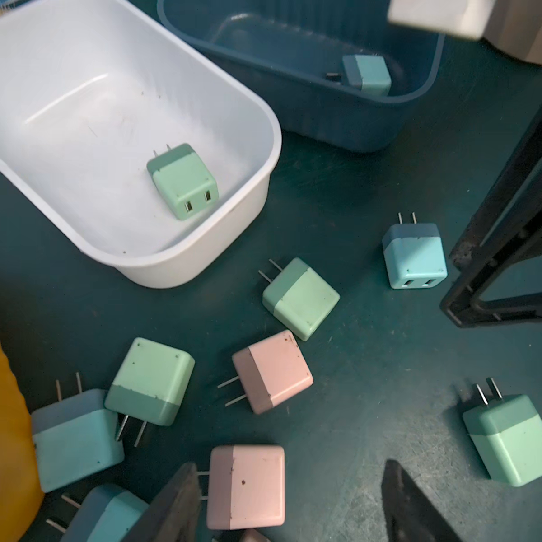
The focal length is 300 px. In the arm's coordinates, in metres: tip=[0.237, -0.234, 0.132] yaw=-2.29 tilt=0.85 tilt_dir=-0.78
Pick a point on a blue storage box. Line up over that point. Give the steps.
Blue storage box: pixel (331, 122)
Spot straight below the gripper: (277, 437)
Error right in the image ~ 0.043 m
Error up in the image ~ 0.241 m
Image right, in the arm's axes = (cos(yaw), sin(yaw)) = (cos(-2.29), sin(-2.29)) = (-0.659, -0.752)
Image up, in the arm's axes = (-sin(yaw), cos(yaw)) = (0.752, -0.659)
Move = error right * image right + error up * image up = 0.043 * (-0.659, -0.752) + 0.241 * (0.752, -0.659) = (0.153, -0.191) m
Goal = tip + move = (0.237, -0.234) + (0.153, -0.191) = (0.390, -0.425) m
Length of the move = sqrt(0.153**2 + (-0.191)**2) = 0.245 m
Lined up before moving (within 0.02 m)? 0.245 >= 0.02, so no
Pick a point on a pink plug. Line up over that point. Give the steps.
Pink plug: pixel (244, 486)
Spot straight below the gripper: (277, 437)
Error right in the image ~ -0.020 m
Error up in the image ~ -0.023 m
Image right, in the arm's axes = (cos(yaw), sin(yaw)) = (cos(-2.29), sin(-2.29)) = (-0.659, -0.752)
Image up, in the arm's axes = (-sin(yaw), cos(yaw)) = (0.752, -0.659)
Move = error right * image right + error up * image up = -0.020 * (-0.659, -0.752) + (-0.023) * (0.752, -0.659) = (-0.004, 0.030) m
Goal = tip + move = (0.237, -0.234) + (-0.004, 0.030) = (0.233, -0.204) m
Length of the move = sqrt((-0.004)**2 + 0.030**2) = 0.030 m
Lined up before moving (within 0.02 m)? 0.030 >= 0.02, so no
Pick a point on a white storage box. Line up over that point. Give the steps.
White storage box: pixel (189, 272)
Spot straight below the gripper: (277, 437)
Error right in the image ~ -0.066 m
Error up in the image ~ 0.103 m
Image right, in the arm's axes = (cos(yaw), sin(yaw)) = (cos(-2.29), sin(-2.29)) = (-0.659, -0.752)
Image up, in the arm's axes = (-sin(yaw), cos(yaw)) = (0.752, -0.659)
Move = error right * image right + error up * image up = -0.066 * (-0.659, -0.752) + 0.103 * (0.752, -0.659) = (0.121, -0.018) m
Goal = tip + move = (0.237, -0.234) + (0.121, -0.018) = (0.358, -0.252) m
Length of the move = sqrt(0.121**2 + (-0.018)**2) = 0.122 m
Lined up before moving (within 0.02 m)? 0.122 >= 0.02, so no
